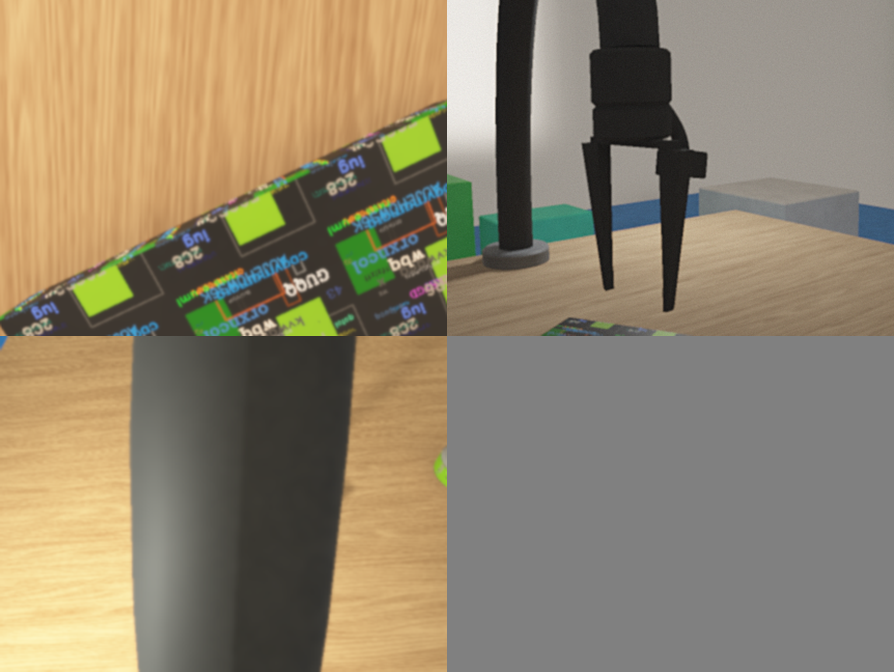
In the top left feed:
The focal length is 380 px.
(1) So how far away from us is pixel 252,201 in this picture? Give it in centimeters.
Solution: Around 13 centimeters.
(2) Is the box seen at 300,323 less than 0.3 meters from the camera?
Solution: Yep.
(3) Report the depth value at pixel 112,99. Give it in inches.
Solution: Around 6 inches.
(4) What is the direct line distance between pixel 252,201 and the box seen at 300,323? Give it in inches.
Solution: Around 2 inches.
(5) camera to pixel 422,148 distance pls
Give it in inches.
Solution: Around 5 inches.
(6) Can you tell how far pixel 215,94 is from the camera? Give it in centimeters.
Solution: Around 16 centimeters.
